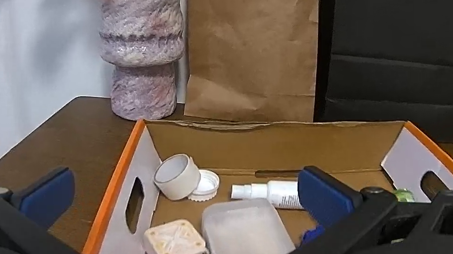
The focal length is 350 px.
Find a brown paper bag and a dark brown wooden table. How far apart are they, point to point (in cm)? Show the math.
Brown paper bag: at (250, 37), depth: about 52.6 cm
Dark brown wooden table: at (77, 126), depth: about 53.5 cm
Gap in the image plane: about 30.3 cm
Depth gap = 53.5 - 52.6 = 0.9 cm
Total distance = sqrt(gap in the image plane^2 + depth gap^2) = sqrt(30.3^2 + 0.9^2) = 30.3 cm
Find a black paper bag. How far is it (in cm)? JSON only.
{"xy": [400, 32], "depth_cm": 43.6}
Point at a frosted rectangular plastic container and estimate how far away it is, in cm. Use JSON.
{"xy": [246, 231], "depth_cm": 26.1}
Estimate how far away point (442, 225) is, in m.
0.08
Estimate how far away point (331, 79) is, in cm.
47.3
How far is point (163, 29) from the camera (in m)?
0.51
